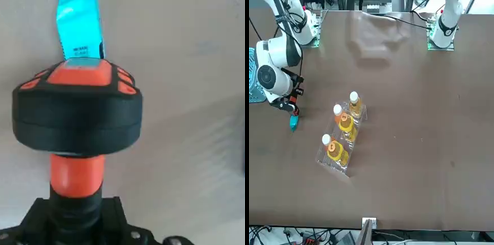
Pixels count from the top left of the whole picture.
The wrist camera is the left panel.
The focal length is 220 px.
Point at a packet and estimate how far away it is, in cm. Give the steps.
Location: (79, 29)
Edges: (57, 31), (100, 26)
Apparent size = sqrt((100 - 57)**2 + (31 - 26)**2) = 43 px
True size ~ 3.6 cm
Distance from the camera = focal length * true size / apparent size = 220 * 3.6 / 43 = 18.4 cm
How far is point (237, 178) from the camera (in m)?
0.369
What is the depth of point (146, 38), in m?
0.240
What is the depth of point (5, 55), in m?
0.217
